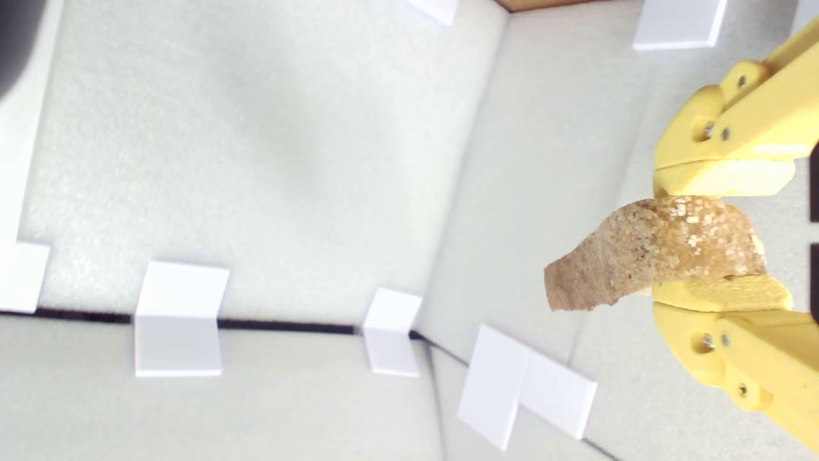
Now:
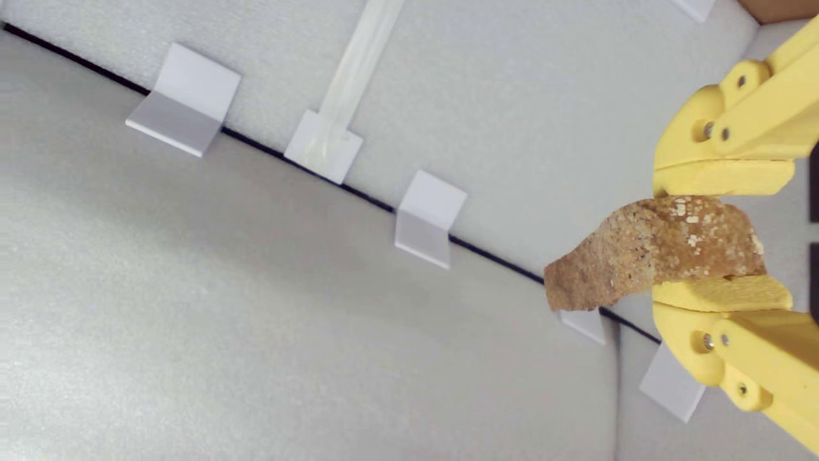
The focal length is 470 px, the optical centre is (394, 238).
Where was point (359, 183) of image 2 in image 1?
[70, 305]
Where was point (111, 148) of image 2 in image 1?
out of view
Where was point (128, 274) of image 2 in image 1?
out of view
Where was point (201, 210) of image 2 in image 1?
out of view
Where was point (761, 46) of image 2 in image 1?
[513, 37]
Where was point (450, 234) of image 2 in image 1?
[224, 322]
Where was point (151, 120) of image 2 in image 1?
out of view
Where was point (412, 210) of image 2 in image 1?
[161, 314]
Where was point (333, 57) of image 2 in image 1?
out of view
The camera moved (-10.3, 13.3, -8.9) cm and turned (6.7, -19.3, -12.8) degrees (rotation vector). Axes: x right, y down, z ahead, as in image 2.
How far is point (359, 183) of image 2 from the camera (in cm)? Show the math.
Same point in image 1: (70, 305)
Lens distortion: small
Without the rotation = (70, 305) rotated by (-6.7, 19.3, 12.8) degrees = (251, 300)
Disparity in y = 300 - 183 = 117 px
Pixels from centre = 300 - 238 = 62 px
Depth = (focal length × move down - pixels from centre × move ahead) / disparity = (470 × 13.3 - 62 × (-8.9)) / 117 = (6251 - (-551.8)) / 117 = 6802.8 / 117 = 58.1 cm
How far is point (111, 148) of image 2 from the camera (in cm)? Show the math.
Same point in image 1: out of view, so can't triangulate
Depth by eye ≈ 46.1 cm
